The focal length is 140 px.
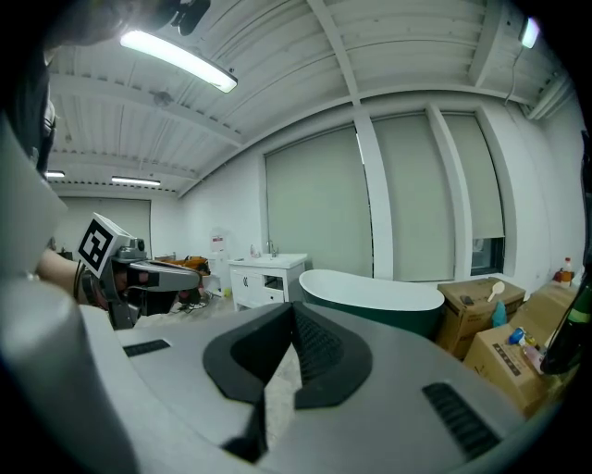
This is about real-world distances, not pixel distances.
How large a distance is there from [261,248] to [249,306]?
88.2cm

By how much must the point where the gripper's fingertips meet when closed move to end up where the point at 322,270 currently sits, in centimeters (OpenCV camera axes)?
(30.3, 35.7, 148.0)

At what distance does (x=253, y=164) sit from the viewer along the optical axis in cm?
221.1

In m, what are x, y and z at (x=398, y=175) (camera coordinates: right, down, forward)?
(1.198, -0.713, 1.367)

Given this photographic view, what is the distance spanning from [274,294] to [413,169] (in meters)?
2.165

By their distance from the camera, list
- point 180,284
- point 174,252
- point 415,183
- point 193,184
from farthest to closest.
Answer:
point 174,252, point 193,184, point 415,183, point 180,284

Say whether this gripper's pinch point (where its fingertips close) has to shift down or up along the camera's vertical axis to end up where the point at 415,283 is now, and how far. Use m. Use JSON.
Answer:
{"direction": "down", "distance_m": 0.428}

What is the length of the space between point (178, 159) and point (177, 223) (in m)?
2.580

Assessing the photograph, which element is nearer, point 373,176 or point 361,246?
point 373,176

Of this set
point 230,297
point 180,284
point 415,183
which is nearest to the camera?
point 180,284

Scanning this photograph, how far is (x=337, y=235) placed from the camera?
5.732ft

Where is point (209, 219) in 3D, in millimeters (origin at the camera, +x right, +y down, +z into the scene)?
(-2046, -369, 2952)

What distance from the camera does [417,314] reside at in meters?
0.701

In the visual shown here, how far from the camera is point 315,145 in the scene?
6.003 feet

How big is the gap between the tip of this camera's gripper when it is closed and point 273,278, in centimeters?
168.1

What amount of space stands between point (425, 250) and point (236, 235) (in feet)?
9.326

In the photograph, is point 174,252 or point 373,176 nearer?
point 373,176

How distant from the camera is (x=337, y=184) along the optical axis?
1.719 m

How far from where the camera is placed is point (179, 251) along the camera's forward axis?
3.923 metres

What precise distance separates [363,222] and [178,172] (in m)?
4.015

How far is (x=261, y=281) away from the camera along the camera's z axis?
1552 mm

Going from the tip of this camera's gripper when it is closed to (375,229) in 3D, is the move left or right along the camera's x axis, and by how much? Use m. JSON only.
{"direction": "right", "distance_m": 0.859}

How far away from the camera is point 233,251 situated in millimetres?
2511

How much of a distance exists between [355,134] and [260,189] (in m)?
1.631

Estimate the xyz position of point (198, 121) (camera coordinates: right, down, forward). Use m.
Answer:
(-1.350, -1.562, 1.356)

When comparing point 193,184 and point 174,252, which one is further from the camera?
point 174,252

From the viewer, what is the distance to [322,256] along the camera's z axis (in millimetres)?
1852
